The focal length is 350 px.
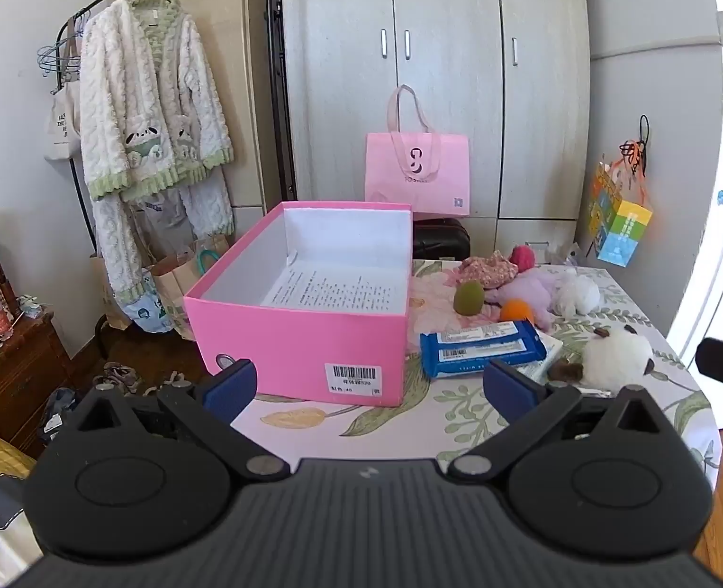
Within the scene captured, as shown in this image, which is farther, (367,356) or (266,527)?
(367,356)

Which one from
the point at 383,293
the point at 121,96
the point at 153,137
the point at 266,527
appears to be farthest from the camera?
the point at 153,137

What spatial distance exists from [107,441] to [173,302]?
120.5 cm

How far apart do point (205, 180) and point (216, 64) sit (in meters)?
0.446

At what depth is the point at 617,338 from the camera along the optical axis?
0.291 meters

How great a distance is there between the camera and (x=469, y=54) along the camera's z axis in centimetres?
89.0

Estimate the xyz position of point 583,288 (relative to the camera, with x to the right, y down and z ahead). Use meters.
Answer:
(0.303, -0.005, 0.414)

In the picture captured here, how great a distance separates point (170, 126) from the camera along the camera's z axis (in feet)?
2.894

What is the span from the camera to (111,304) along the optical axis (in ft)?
4.080

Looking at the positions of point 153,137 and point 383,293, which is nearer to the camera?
point 383,293

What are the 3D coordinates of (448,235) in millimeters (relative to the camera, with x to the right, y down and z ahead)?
(260, -173, 1021)

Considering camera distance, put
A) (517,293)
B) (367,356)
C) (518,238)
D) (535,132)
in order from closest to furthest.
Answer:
(367,356), (517,293), (535,132), (518,238)

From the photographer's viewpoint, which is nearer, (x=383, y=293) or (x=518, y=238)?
(x=383, y=293)

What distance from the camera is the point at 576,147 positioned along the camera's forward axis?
101.2cm

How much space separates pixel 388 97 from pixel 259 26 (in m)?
0.615

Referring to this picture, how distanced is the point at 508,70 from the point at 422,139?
392 millimetres

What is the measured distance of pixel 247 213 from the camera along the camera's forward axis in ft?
4.365

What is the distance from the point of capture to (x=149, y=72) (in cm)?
73.7

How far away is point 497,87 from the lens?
94.1 centimetres

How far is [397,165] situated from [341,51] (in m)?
0.415

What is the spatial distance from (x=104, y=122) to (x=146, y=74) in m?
0.203

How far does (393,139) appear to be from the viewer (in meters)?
1.001

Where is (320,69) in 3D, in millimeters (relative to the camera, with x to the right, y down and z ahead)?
(-133, -703, 947)
